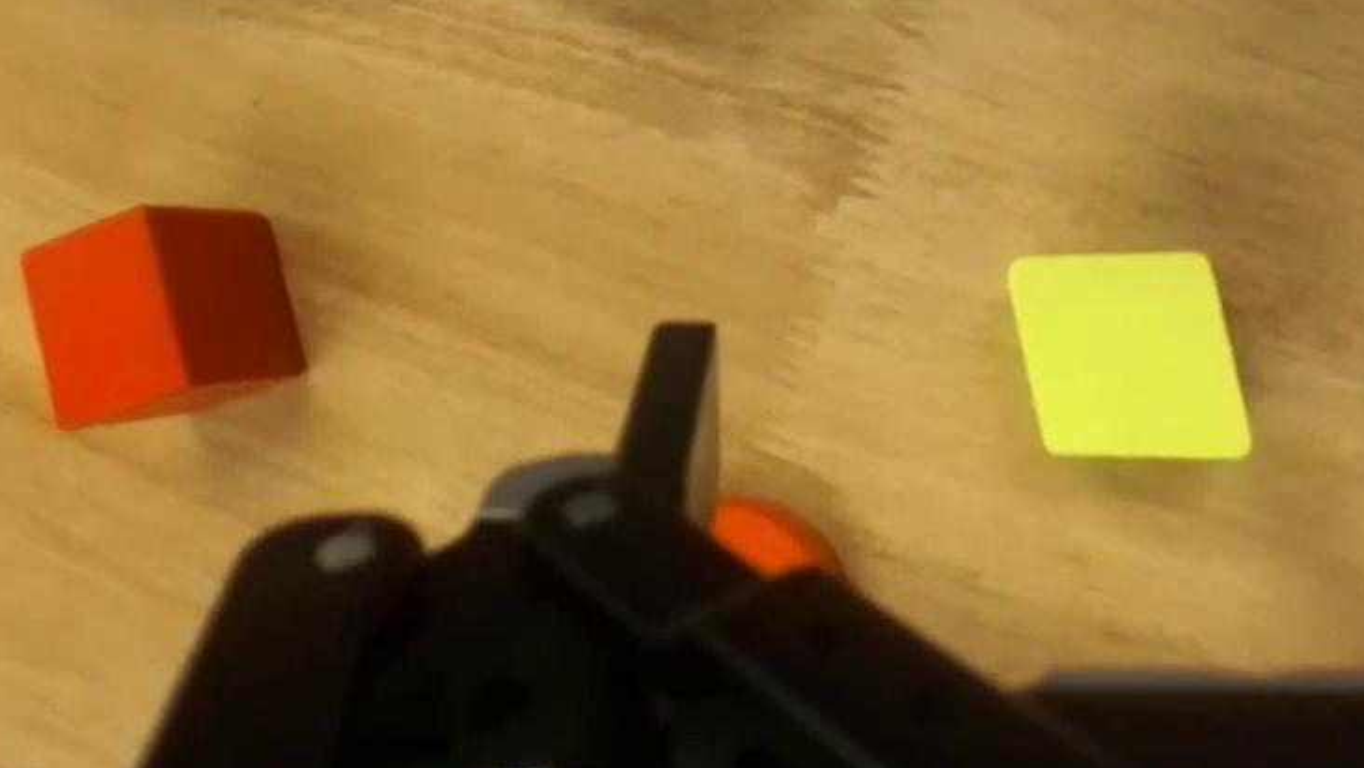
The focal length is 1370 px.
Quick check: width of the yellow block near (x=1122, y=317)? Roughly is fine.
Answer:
1 inch
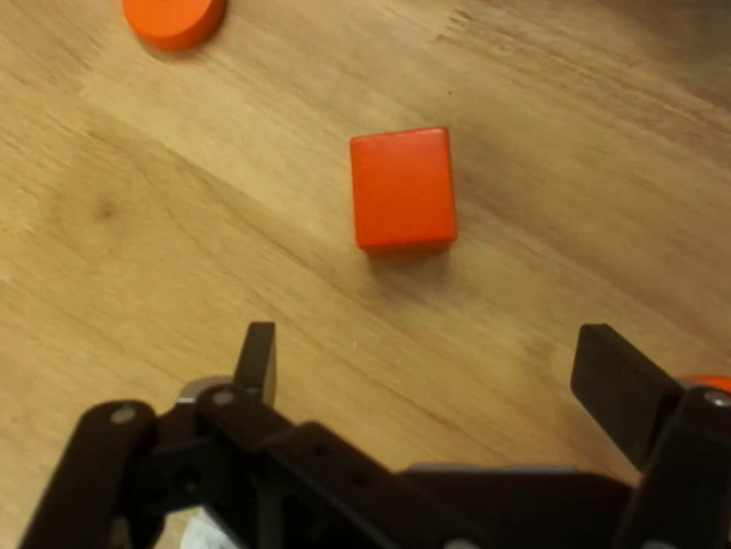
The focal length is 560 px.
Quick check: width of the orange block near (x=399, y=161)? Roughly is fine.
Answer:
1 inch
